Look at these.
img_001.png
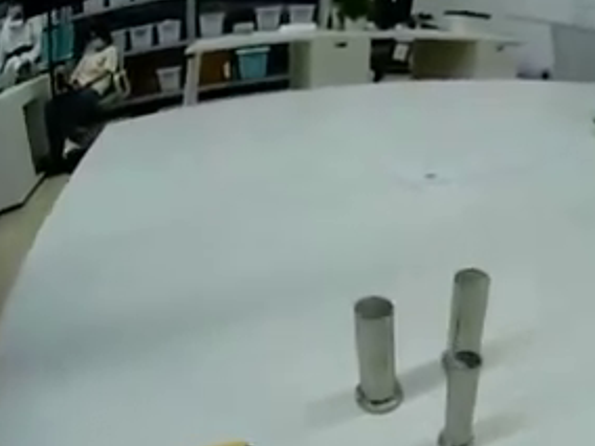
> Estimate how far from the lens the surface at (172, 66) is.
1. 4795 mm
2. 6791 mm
1
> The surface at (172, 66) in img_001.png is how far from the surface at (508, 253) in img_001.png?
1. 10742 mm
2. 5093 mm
2
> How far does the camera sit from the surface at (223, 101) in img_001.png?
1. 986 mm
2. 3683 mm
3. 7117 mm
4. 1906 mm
1
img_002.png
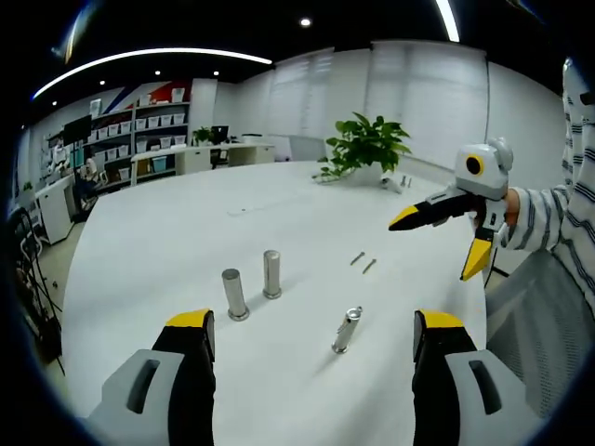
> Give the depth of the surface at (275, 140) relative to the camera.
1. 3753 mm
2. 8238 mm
1
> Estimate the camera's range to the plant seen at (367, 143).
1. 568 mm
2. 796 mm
2
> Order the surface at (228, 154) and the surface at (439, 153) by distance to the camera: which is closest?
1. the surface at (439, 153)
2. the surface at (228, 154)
1
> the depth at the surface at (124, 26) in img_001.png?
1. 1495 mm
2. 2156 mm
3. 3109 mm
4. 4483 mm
4
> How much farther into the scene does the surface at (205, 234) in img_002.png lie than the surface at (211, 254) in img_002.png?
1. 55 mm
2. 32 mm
1
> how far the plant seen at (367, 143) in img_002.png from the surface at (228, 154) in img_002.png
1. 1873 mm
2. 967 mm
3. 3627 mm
3
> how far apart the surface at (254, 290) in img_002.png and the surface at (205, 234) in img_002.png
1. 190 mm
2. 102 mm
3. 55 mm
1
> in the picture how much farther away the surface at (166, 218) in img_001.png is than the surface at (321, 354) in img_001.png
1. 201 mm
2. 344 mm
1
